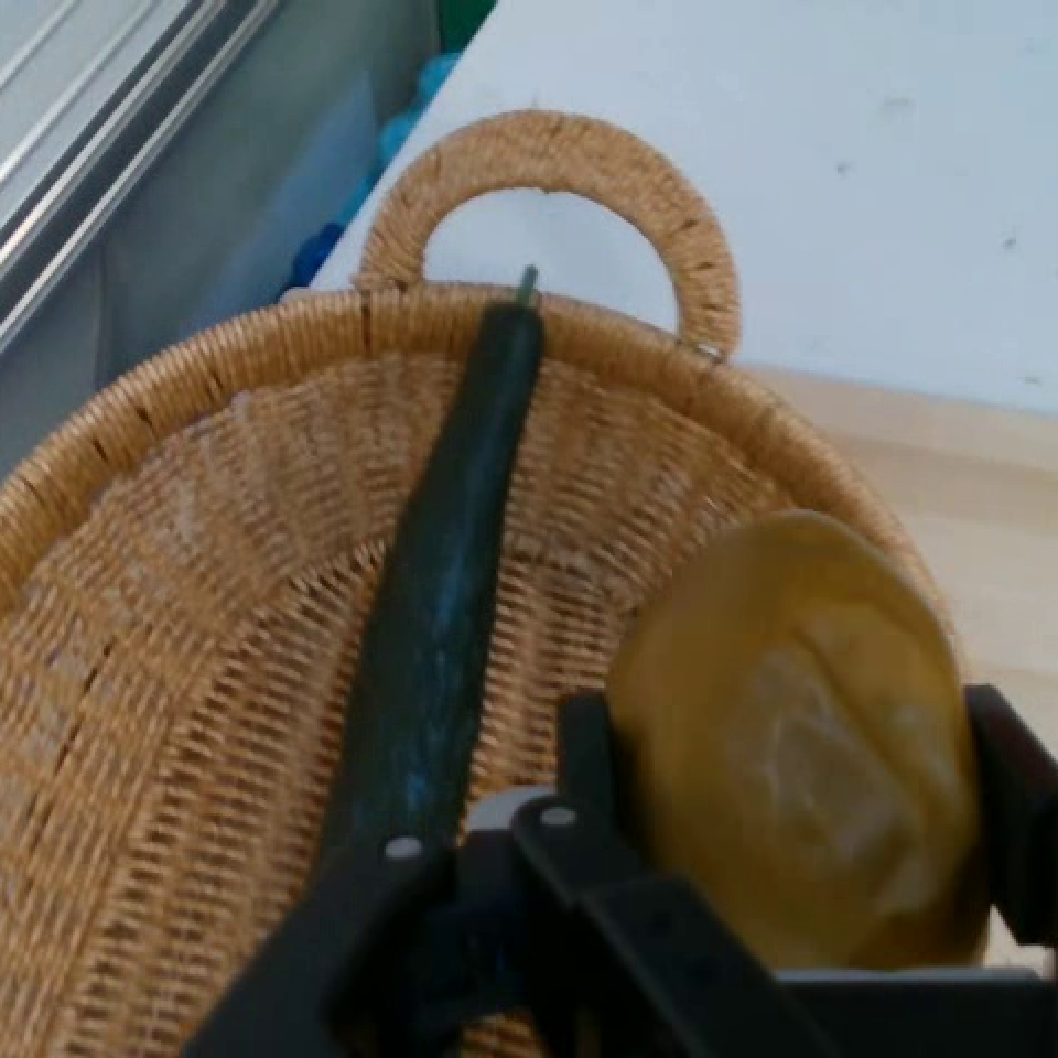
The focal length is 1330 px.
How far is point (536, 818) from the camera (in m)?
0.14
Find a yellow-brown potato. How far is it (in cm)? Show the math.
Pixel: (805, 741)
Endpoints: (632, 780), (966, 721)
Size in the image = √((966 - 632)² + (780 - 721)²) = 339 px
Real size ≈ 4.2 cm
Distance from the camera = focal length · real size / size in the image = 1330 · 4.2 / 339 = 16.5 cm
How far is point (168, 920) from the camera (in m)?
0.36
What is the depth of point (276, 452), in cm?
39.4
